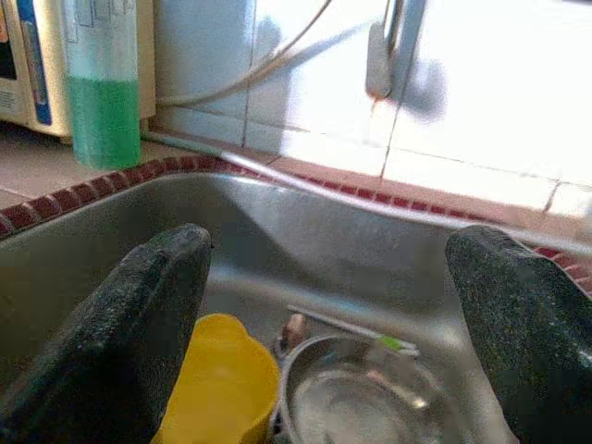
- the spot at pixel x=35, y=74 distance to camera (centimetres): 34
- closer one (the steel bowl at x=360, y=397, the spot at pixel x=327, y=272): steel bowl at x=360, y=397
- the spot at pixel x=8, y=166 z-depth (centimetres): 32
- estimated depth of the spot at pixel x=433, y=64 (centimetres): 41
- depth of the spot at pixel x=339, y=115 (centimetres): 45
